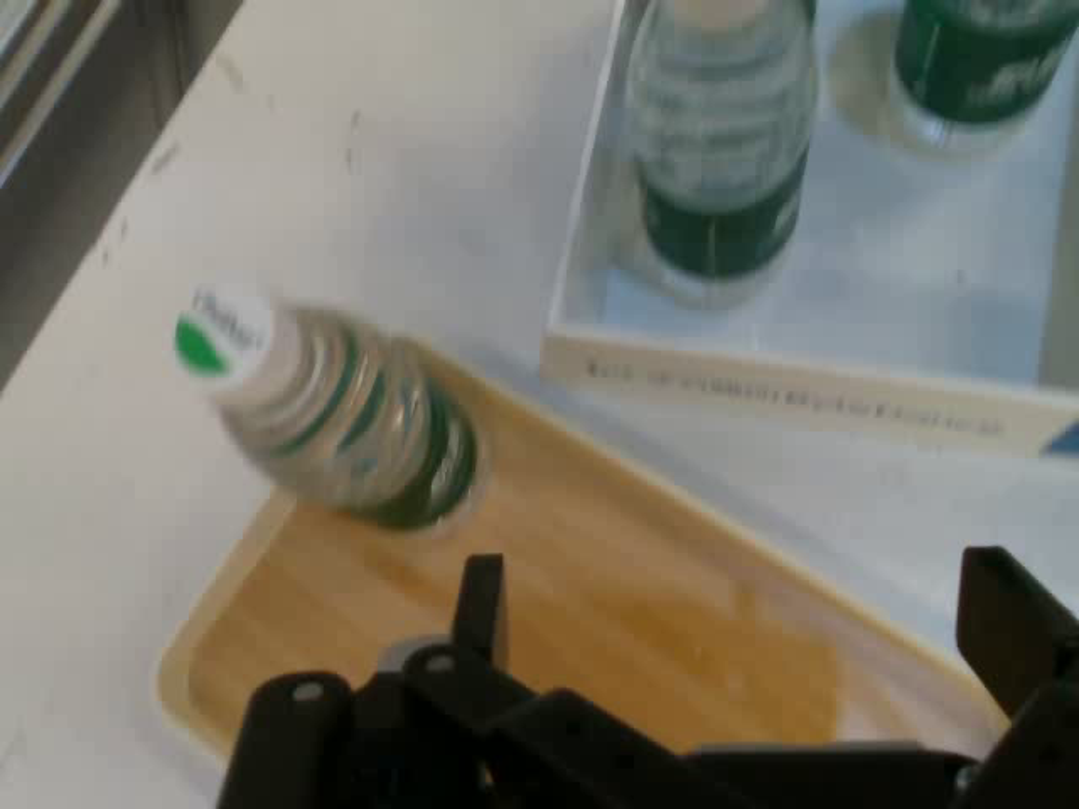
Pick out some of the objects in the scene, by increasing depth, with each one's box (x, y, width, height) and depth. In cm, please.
clear plastic water bottle: [175, 287, 302, 241], 29.2 cm
clear plastic water bottle: [627, 0, 191, 307], 30.3 cm
clear plastic water bottle: [890, 0, 189, 153], 36.3 cm
wooden tray: [158, 352, 845, 403], 41.1 cm
white cardboard box: [543, 0, 536, 455], 41.6 cm

